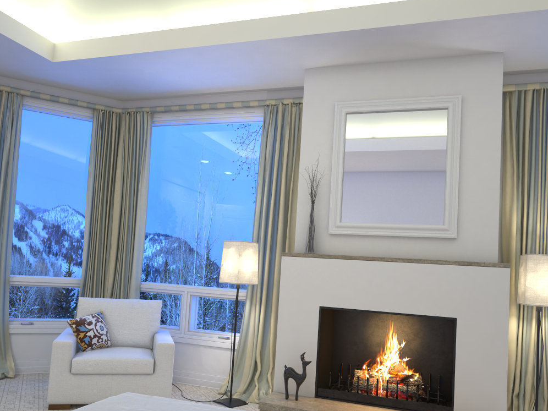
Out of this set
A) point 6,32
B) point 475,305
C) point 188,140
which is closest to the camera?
point 475,305

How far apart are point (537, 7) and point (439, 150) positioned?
95 centimetres

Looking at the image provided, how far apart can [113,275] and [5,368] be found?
3.68ft

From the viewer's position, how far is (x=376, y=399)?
3.08 meters

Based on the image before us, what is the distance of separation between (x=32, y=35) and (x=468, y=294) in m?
3.54

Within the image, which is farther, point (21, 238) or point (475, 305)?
point (21, 238)

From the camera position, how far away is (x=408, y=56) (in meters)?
3.37

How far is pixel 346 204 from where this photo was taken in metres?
3.41

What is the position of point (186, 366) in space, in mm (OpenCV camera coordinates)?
(-745, 1368, 4064)

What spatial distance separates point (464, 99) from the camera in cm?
326

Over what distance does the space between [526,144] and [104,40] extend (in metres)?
3.12

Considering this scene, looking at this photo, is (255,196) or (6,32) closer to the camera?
(6,32)

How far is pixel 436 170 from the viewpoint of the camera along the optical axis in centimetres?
324

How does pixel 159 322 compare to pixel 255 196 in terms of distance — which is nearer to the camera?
pixel 159 322

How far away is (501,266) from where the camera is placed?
2945 mm

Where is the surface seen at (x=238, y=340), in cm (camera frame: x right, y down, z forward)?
(-29, 111, 392)

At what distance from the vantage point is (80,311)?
3.66m

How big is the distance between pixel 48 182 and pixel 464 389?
3730 millimetres

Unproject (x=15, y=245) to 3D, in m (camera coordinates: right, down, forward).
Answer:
(-2.24, 0.35, 4.19)

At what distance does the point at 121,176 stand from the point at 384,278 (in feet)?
8.52

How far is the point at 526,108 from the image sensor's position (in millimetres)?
3422

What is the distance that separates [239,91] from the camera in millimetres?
4216

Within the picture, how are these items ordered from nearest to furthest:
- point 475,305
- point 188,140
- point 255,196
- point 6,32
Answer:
point 475,305
point 6,32
point 255,196
point 188,140
